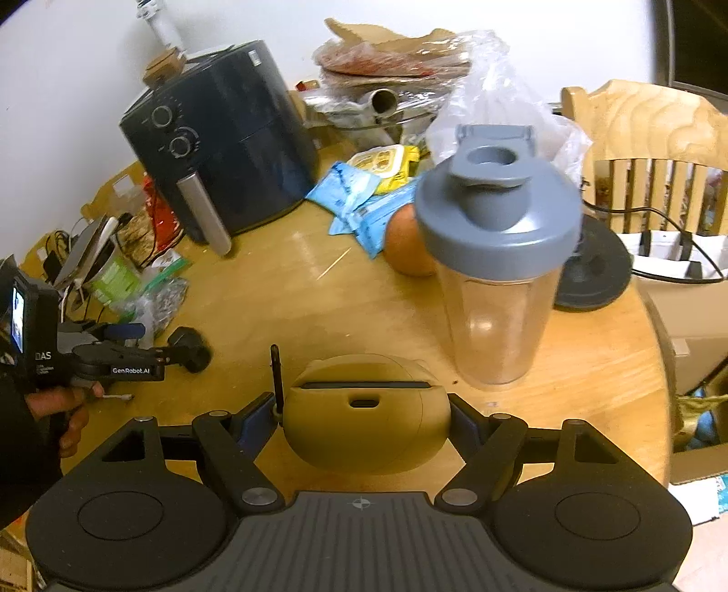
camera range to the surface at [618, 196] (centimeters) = 39
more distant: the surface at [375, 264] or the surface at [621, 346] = surface at [375, 264]
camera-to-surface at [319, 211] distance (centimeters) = 51
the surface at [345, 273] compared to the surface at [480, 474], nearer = surface at [480, 474]
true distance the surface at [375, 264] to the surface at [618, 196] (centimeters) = 40
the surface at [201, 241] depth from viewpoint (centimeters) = 55
